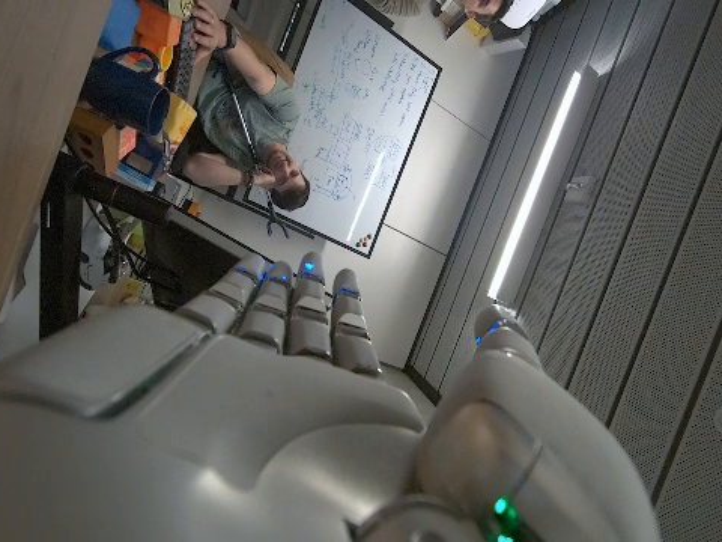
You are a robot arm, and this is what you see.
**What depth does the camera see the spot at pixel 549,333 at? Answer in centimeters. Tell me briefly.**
The z-distance from the camera to the spot at pixel 549,333 is 147.1 centimeters.

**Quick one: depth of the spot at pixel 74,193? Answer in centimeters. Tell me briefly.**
The z-distance from the camera to the spot at pixel 74,193 is 47.1 centimeters.

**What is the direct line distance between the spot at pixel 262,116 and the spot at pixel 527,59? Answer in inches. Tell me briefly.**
The spot at pixel 262,116 and the spot at pixel 527,59 are 80.2 inches apart.

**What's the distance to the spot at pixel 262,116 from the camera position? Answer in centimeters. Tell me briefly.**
From the lens, the spot at pixel 262,116 is about 149.9 centimeters away.

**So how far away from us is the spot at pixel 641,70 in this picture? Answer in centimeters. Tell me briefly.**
The spot at pixel 641,70 has a depth from the camera of 149.5 centimeters.

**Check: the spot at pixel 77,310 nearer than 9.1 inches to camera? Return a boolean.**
false

